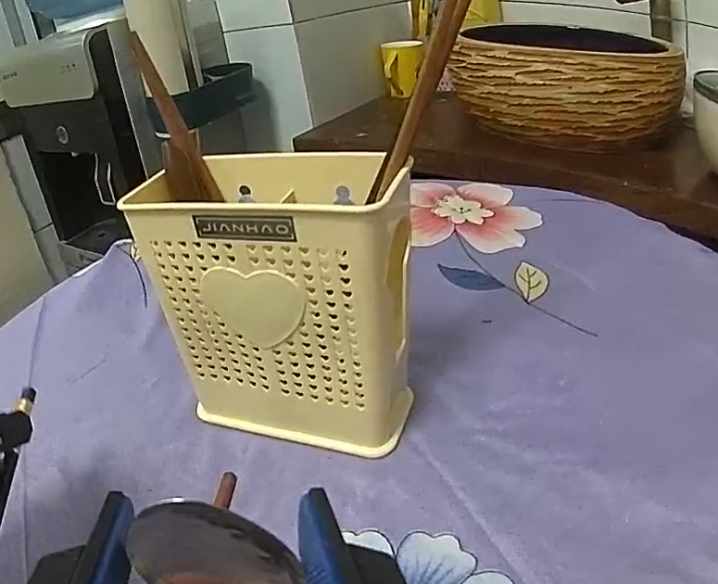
<question>Give me the range from the camera to point <458, 146>.</question>
<answer>~786 millimeters</answer>
<question>What distance is point <656, 468> from the camera at?</question>
<answer>~284 millimeters</answer>
<question>What distance is there between point <471, 186> and point <458, 146>?</question>
<answer>~177 millimeters</answer>
<question>Can you estimate how far point <656, 468> is from point <207, 582>?</question>
<answer>~277 millimeters</answer>
